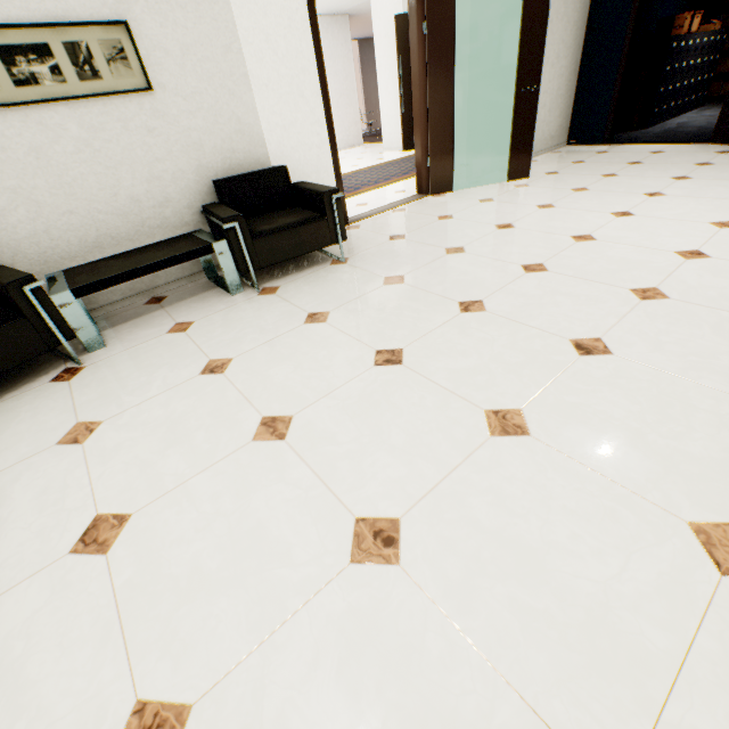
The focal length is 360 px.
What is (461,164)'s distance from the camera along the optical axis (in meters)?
5.21

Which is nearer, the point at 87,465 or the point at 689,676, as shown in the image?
the point at 689,676

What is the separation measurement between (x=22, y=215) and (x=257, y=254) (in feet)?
5.38

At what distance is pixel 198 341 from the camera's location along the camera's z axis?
8.31 ft

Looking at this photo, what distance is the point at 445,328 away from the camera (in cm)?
224

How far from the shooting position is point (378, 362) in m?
2.05

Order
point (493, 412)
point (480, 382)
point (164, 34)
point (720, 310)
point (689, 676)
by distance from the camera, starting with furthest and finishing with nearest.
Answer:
point (164, 34) → point (720, 310) → point (480, 382) → point (493, 412) → point (689, 676)

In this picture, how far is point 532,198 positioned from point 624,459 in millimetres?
3810

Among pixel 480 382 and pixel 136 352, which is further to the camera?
pixel 136 352

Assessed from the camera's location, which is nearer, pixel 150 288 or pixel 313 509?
pixel 313 509

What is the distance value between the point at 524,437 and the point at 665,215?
124 inches

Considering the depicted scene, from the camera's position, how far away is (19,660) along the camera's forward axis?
1.08 meters

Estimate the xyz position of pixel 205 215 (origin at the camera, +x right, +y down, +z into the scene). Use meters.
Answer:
(-1.39, -1.30, 3.18)

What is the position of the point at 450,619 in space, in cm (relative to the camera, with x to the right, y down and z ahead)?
(24, 72, 103)

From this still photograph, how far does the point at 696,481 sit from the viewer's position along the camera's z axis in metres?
1.25

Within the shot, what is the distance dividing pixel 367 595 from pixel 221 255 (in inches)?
104

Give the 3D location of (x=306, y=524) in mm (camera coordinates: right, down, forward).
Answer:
(-207, 577, 1314)

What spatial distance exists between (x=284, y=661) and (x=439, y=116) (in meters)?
5.30

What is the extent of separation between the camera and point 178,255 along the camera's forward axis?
2.71m

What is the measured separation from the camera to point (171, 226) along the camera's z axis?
127 inches

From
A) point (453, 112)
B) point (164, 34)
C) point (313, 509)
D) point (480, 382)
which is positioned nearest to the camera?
point (313, 509)

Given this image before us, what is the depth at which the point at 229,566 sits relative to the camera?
123 centimetres

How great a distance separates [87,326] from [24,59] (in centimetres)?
173
